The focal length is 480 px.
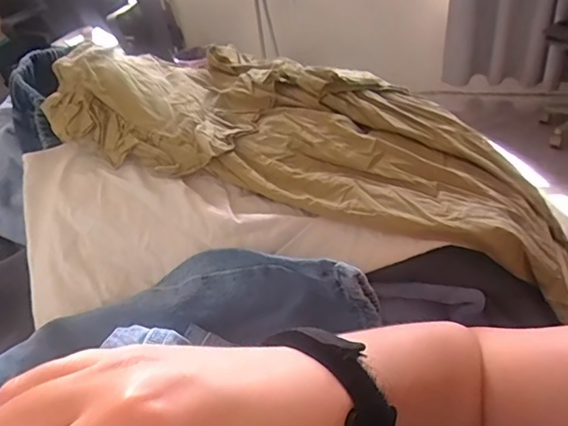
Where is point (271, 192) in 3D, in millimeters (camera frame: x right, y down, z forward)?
(-12, -19, 453)

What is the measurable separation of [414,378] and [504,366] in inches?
2.30

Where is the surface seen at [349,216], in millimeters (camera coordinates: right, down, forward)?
(60, 3, 439)

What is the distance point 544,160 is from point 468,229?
189.4 centimetres

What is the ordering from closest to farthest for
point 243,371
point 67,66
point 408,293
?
1. point 243,371
2. point 408,293
3. point 67,66

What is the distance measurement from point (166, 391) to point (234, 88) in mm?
428

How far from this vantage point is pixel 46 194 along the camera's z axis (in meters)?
0.460

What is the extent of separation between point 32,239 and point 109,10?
227.2 centimetres

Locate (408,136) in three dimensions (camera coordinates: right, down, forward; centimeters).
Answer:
(13.3, -8.1, 51.1)

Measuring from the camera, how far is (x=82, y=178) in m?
0.471

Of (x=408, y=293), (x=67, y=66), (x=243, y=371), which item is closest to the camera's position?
(x=243, y=371)

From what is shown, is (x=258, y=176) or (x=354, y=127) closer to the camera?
(x=258, y=176)

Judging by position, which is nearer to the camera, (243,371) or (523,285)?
(243,371)

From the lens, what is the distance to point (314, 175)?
45.9cm

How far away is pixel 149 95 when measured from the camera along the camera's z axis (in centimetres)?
48.7

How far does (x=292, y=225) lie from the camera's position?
1.424 ft

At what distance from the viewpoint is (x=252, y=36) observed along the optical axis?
2.603 m

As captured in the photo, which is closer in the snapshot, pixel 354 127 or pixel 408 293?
pixel 408 293

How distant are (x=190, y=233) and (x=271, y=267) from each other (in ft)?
0.263

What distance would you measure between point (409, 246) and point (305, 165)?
0.126 metres

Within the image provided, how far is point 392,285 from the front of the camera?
426 millimetres

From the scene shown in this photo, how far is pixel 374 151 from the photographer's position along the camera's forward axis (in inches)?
18.72

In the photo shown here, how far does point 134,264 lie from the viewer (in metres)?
0.450
